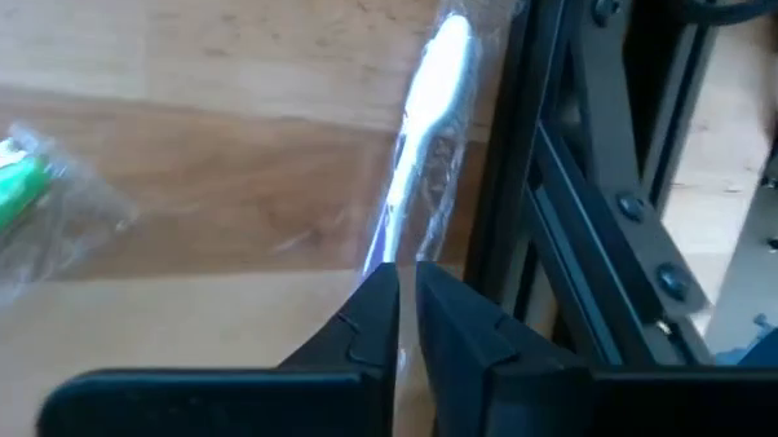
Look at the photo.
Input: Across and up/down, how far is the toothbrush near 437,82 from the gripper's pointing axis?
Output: Right by 0.007 m; up by 0.046 m.
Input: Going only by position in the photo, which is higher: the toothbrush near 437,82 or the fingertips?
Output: The toothbrush near 437,82.
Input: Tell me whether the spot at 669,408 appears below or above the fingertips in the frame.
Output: Below.
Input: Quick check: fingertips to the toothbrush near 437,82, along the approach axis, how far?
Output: About 0.025 m.
